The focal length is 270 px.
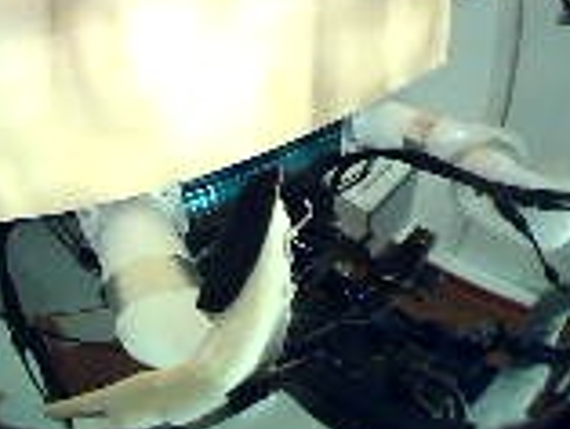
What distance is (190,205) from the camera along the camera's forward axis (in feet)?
1.377

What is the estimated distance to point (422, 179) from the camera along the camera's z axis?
1.506 meters

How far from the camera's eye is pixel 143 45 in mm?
197

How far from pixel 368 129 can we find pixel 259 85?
0.285m

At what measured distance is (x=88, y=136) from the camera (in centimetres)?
22.9

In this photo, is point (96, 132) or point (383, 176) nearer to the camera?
point (96, 132)

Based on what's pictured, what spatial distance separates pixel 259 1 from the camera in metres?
0.231

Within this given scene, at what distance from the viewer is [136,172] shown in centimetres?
28.4

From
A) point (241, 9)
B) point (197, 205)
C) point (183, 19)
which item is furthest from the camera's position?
point (197, 205)

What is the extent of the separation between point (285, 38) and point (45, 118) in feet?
0.899

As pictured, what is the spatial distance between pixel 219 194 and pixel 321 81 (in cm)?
22.8

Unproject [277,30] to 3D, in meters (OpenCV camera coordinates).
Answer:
(-0.006, -0.200, 0.268)

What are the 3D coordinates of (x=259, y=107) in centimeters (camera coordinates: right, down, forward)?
(-3.0, -12.5, 32.4)

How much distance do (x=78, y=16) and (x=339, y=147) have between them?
1.659ft

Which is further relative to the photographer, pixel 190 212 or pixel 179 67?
pixel 190 212

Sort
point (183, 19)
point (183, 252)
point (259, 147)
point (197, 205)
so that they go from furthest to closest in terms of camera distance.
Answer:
point (197, 205) → point (259, 147) → point (183, 252) → point (183, 19)

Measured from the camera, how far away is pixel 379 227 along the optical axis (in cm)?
140.8

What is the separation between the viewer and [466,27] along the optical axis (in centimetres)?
85.3

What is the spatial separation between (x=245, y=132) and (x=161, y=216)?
140 millimetres

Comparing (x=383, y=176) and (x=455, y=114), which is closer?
(x=455, y=114)

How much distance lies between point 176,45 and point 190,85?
0.151 ft

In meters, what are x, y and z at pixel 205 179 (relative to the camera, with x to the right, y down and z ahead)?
(-0.111, -0.043, 0.405)

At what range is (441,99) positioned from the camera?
3.807 feet
